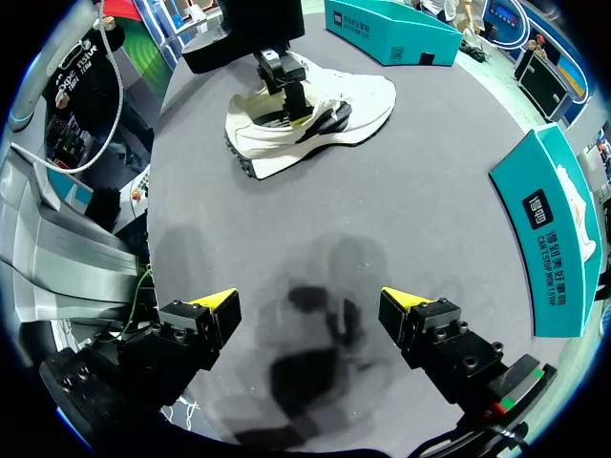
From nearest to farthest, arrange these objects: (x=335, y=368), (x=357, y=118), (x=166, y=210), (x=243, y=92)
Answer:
(x=335, y=368)
(x=357, y=118)
(x=166, y=210)
(x=243, y=92)

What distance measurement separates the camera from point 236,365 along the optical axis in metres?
0.208

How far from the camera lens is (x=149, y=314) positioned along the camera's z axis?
446mm

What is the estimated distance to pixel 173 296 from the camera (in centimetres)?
24.6

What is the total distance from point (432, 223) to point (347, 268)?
0.138 metres

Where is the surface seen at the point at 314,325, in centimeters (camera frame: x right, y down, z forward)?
(0.5, 12.9, 22.2)

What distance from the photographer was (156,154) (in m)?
0.349

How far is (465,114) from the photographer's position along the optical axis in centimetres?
31.3

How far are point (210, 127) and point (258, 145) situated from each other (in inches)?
7.88

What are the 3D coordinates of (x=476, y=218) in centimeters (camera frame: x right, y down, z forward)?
(26.7, -0.3, 24.3)

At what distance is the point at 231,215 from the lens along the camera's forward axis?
0.279 m

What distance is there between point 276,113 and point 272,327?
292 mm

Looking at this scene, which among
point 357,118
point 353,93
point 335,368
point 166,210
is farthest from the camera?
point 166,210

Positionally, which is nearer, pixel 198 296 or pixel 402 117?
pixel 198 296

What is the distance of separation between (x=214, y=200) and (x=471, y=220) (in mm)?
405

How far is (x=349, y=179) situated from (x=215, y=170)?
22.0 cm

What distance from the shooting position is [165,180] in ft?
1.042

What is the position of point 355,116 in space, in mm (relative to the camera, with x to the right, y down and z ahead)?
(66, -150, 263)

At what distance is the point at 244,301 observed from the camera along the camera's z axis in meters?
0.238

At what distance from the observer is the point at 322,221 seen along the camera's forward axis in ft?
0.868

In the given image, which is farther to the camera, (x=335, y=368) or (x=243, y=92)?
(x=243, y=92)

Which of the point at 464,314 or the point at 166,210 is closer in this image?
the point at 464,314

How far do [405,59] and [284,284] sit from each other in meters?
0.582
